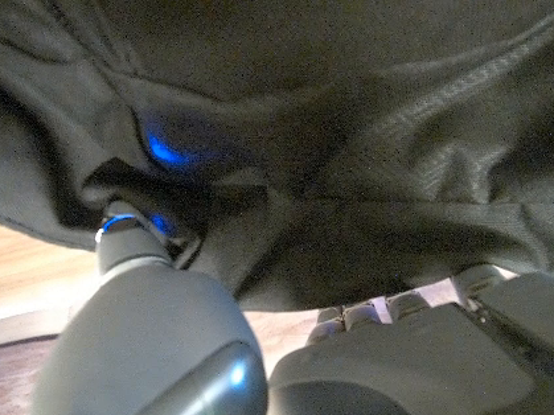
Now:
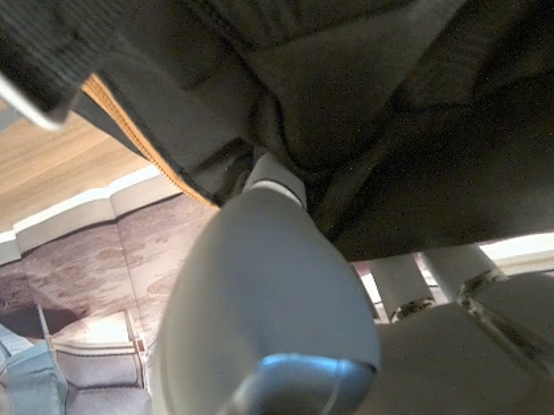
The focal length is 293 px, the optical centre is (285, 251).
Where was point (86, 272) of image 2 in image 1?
[11, 397]
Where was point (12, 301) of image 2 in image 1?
out of view
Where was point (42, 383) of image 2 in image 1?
out of view
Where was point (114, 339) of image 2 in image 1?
out of view
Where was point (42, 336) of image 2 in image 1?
out of view
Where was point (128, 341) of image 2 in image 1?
out of view
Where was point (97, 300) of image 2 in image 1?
out of view
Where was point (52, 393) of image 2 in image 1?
out of view
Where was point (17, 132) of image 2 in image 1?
out of view
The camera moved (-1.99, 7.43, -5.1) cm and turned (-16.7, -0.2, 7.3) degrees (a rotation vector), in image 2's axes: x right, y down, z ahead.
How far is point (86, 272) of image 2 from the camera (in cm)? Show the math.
Same point in image 1: (11, 397)
Lens distortion: small, but non-square pixels can throw off triangulation
Depth by eye ~ 50.2 cm
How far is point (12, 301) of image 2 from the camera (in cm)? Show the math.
Same point in image 1: out of view, so can't triangulate
Depth by eye ~ 57.7 cm
